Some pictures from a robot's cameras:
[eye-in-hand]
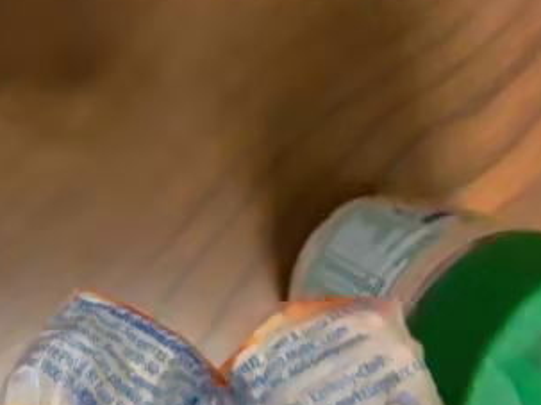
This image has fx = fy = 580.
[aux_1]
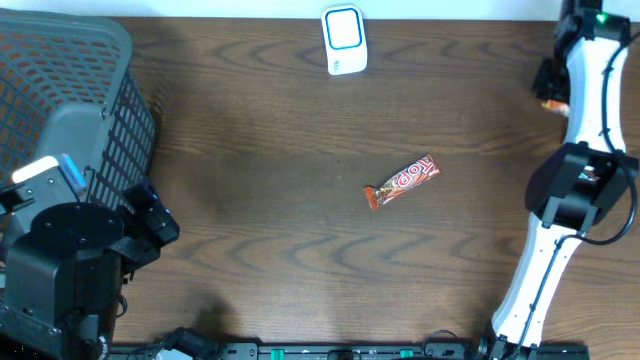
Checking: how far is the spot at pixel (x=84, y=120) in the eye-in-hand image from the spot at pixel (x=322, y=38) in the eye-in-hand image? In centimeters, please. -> 7.8 centimeters.
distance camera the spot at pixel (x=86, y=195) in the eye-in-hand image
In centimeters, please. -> 16.5 centimeters.
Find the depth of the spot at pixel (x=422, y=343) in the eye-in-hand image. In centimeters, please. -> 13.2 centimeters.
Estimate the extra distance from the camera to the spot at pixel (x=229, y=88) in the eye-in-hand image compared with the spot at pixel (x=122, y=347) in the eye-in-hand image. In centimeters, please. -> 10.9 centimeters.
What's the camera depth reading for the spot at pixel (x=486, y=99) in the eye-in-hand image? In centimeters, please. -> 21.5 centimeters.
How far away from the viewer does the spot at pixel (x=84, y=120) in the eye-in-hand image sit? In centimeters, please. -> 16.2 centimeters.
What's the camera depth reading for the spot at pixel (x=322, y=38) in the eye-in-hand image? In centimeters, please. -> 18.6 centimeters.
